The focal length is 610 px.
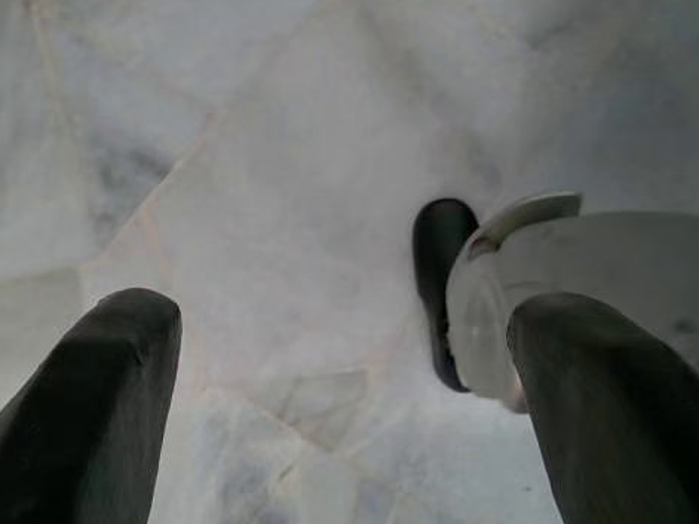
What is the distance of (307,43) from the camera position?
59.8 cm

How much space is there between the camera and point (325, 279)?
0.621 m

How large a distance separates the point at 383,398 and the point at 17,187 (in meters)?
0.452

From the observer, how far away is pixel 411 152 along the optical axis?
607 mm

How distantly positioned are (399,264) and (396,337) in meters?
0.076

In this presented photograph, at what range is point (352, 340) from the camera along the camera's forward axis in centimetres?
62.7

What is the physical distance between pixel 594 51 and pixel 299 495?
0.545 metres

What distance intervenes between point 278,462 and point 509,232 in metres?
0.454

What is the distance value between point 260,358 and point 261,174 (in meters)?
0.194

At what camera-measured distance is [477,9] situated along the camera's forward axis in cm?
59.4

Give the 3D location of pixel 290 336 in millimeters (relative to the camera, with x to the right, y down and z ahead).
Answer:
(-64, 78, 628)

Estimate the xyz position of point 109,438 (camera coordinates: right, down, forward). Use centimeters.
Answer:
(-2.5, 1.9, 6.0)

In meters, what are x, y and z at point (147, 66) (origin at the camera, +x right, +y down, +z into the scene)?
(-0.208, -0.202, 0.601)

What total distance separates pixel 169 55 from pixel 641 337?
0.607 m

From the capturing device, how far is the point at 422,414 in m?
0.631

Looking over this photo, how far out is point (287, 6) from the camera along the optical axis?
595 millimetres

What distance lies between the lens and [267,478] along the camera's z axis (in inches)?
25.22

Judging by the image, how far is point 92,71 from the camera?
0.602m
